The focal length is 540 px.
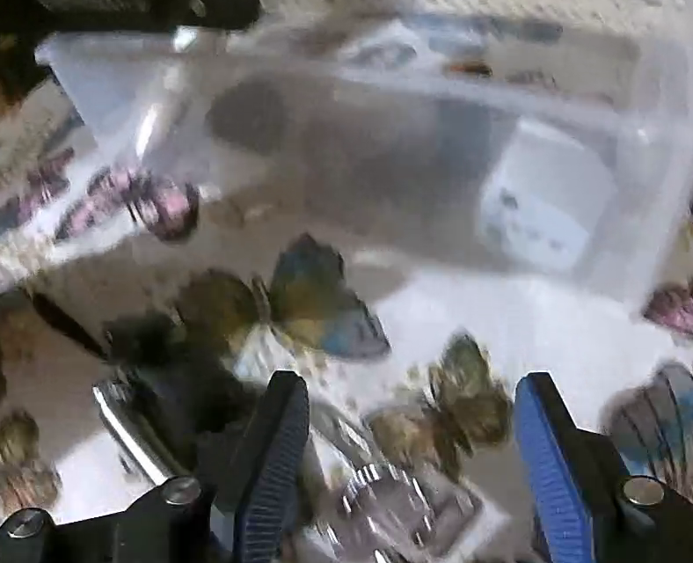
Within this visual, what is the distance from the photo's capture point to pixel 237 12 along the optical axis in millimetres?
188

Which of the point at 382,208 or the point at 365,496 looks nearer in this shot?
the point at 365,496

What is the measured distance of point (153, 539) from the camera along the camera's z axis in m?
0.067

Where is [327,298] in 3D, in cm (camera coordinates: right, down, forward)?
(-0.6, 0.6, 18.3)

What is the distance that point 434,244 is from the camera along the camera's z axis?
0.604 ft

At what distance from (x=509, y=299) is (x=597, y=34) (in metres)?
0.175

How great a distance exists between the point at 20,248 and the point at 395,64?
210mm

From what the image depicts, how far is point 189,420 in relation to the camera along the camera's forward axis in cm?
15.5

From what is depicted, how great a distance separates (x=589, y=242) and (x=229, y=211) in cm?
13.9

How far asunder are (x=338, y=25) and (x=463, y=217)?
18.8 cm

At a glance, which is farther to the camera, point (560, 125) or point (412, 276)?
point (412, 276)

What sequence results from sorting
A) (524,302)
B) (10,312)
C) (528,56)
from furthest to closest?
(528,56) > (10,312) > (524,302)

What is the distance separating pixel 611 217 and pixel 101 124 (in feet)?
0.712

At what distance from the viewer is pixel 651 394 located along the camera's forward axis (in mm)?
138

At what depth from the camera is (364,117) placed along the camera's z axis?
0.477ft

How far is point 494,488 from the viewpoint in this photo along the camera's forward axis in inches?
5.32

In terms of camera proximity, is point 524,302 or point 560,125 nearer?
point 560,125

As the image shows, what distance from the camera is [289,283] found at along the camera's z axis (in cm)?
18.9

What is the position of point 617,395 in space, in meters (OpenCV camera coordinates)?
(0.078, 0.034, 0.141)

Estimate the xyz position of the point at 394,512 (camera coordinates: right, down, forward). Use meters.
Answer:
(0.012, 0.063, 0.137)

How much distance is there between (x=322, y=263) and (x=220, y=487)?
0.119m

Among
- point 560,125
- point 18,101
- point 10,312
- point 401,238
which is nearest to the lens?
point 560,125

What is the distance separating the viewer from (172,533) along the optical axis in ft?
0.226
